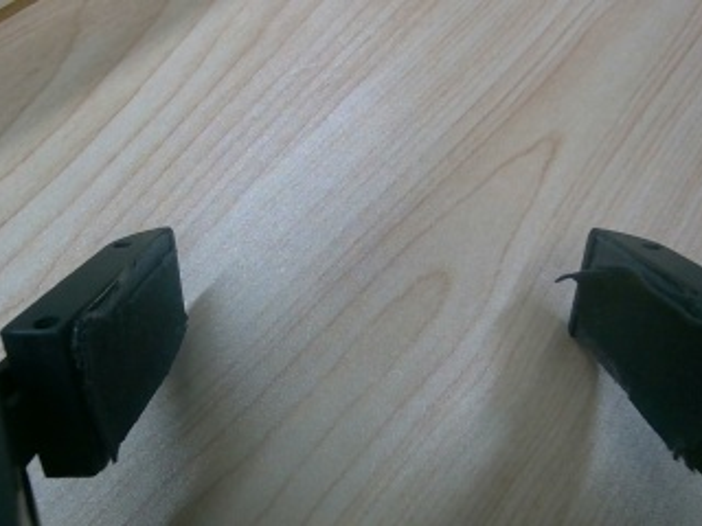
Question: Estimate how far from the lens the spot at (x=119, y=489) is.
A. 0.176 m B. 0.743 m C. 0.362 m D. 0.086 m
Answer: D.

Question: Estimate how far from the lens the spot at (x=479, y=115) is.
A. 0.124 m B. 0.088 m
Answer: A.

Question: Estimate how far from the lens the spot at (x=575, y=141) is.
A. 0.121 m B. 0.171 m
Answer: A.

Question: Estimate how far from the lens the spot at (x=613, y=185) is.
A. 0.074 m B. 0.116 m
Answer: B.

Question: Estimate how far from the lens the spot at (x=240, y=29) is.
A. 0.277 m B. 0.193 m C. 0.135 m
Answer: C.

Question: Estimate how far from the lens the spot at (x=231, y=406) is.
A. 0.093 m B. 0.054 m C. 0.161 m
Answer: A.

